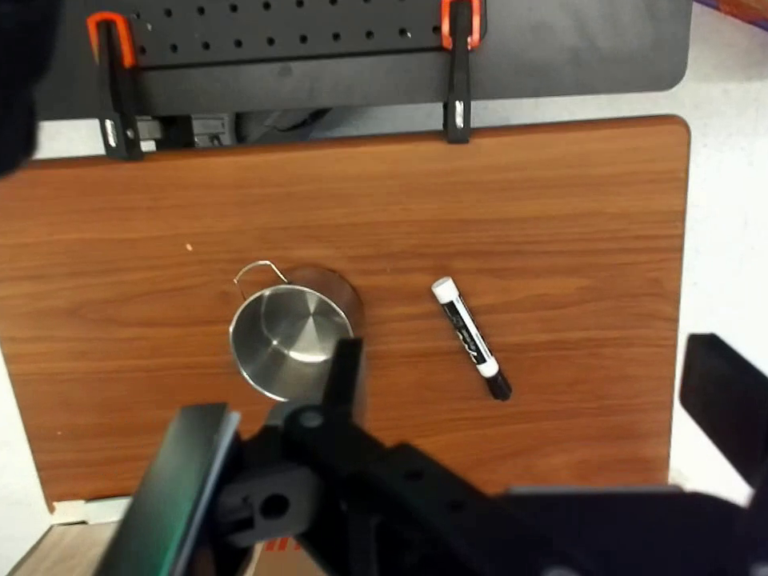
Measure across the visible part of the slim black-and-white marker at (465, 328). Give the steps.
True size ≈ 12.5 cm
Edge pixels: (439, 279), (505, 400)
Size in the image = √((505 − 439)² + (400 − 279)²) = 138 px
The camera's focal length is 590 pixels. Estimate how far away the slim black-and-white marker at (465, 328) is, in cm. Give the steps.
Depth = focal length × true size ÷ size in the image = 590 × 12.5 ÷ 138 = 53.4 cm
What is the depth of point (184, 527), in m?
0.086
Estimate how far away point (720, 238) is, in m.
1.290
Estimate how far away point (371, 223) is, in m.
0.489
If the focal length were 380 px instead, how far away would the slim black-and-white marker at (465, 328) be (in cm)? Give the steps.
Depth = focal length × true size ÷ size in the image = 380 × 12.5 ÷ 138 = 34.4 cm
